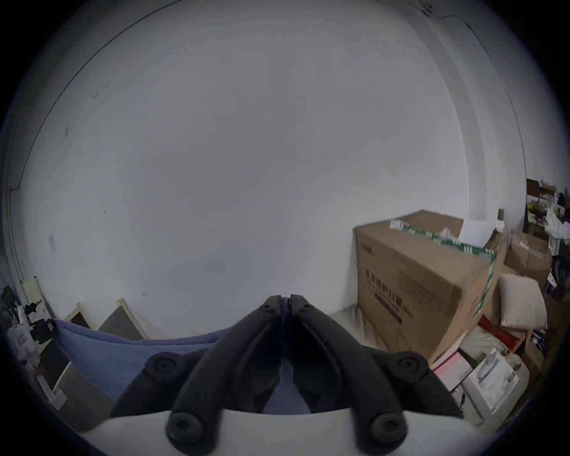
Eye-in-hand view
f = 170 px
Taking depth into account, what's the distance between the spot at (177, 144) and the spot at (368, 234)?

0.958 m

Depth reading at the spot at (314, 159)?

0.688 m

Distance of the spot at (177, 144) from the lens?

0.598 m

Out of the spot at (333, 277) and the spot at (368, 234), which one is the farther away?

the spot at (333, 277)

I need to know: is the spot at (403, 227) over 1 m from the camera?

no

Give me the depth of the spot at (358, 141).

0.678 m

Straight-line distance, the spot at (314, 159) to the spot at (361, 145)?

0.254 m

